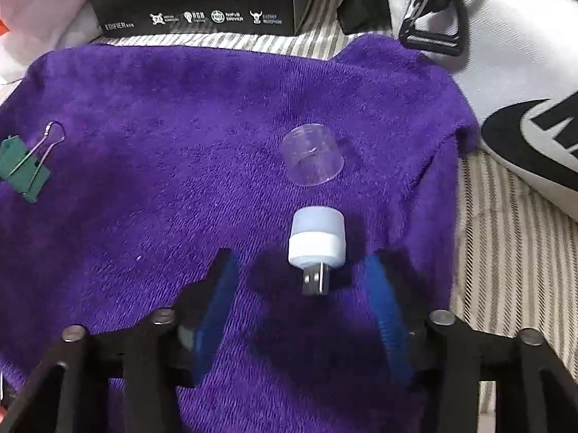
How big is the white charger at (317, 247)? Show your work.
True span ≈ 3.5 cm
Edges: (317, 206), (317, 294)
Span in the image = 294 − 206 = 88 px
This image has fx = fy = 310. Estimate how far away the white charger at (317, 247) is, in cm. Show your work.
Distance = focal length × true span ÷ span in the image = 310 × 3.5 ÷ 88 = 12.3 cm
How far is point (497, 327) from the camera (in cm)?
11.8
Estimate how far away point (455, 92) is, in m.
0.134
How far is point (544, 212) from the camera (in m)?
0.149
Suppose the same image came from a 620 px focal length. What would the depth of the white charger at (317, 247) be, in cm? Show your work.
Distance = focal length × true span ÷ span in the image = 620 × 3.5 ÷ 88 = 24.7 cm
